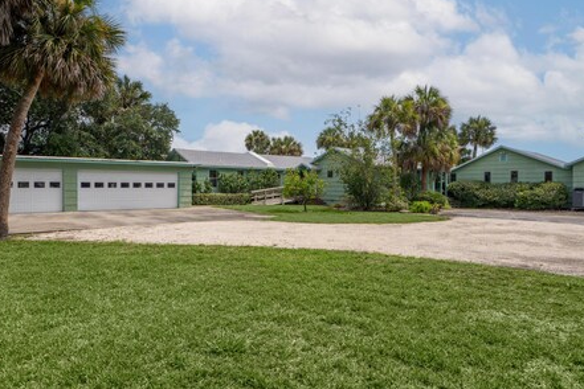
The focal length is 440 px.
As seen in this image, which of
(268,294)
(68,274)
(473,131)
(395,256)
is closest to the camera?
(268,294)

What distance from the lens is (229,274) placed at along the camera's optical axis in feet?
22.7

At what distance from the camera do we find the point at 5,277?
6.63 meters

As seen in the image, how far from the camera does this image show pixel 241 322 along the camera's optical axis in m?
4.69

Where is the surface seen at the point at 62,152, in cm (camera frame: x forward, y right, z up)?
(2773, -1479, 269)

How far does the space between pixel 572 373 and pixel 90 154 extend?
3064 cm

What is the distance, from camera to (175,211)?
872 inches

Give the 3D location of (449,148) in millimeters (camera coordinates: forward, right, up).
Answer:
(27208, 9708, 2830)

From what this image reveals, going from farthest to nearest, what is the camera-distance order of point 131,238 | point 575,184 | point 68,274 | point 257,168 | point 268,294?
point 257,168 > point 575,184 > point 131,238 > point 68,274 > point 268,294

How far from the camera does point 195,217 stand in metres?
18.6

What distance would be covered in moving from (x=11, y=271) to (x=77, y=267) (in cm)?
99

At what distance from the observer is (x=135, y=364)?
3663mm

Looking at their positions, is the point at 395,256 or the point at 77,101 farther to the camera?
the point at 77,101

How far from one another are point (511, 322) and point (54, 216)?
18.2 meters

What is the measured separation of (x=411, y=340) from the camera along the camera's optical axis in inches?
168

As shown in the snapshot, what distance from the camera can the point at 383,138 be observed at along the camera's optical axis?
23435 mm

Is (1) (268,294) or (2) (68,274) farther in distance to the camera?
(2) (68,274)

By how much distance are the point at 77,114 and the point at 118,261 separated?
1036 inches

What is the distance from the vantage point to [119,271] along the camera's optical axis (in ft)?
23.2

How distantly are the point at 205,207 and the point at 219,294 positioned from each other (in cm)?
2031

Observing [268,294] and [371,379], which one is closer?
[371,379]

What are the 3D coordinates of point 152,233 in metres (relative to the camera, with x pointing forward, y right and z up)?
(12.65, -4.07, -1.14)

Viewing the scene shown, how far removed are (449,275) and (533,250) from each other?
13.4ft
